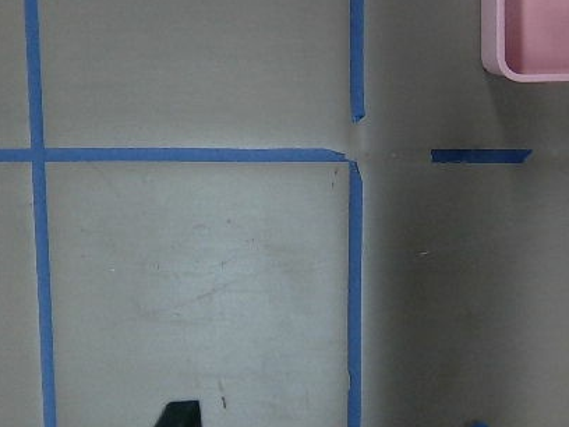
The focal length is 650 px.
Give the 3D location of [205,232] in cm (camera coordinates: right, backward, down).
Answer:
(-5.9, -50.1, 1.4)

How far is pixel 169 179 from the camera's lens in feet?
1.63

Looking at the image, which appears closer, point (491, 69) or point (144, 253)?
point (491, 69)

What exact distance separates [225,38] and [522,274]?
0.28 m

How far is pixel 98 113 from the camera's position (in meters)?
0.49

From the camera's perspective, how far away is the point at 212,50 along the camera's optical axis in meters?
0.48

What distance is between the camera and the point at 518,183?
1.527ft

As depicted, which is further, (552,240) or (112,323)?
(112,323)

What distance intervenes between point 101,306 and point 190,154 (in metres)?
0.14

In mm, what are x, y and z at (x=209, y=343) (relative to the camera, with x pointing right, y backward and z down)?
(-57, -516, 100)

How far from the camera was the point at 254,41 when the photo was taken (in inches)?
18.56

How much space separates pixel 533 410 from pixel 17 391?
404 mm

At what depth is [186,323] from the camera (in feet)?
1.69

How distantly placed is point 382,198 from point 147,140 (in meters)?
0.18

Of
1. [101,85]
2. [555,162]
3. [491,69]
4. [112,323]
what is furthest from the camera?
[112,323]

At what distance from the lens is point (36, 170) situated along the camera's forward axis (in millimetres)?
508

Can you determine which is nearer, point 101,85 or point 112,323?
point 101,85

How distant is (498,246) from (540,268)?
0.119ft

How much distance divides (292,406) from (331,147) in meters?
0.20

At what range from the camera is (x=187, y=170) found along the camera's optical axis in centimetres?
49.4

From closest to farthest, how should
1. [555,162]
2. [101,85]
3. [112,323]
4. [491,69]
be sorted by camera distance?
[491,69] < [555,162] < [101,85] < [112,323]

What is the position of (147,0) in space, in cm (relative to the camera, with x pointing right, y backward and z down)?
(-10.0, -47.6, -15.5)

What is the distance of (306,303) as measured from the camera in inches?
19.74
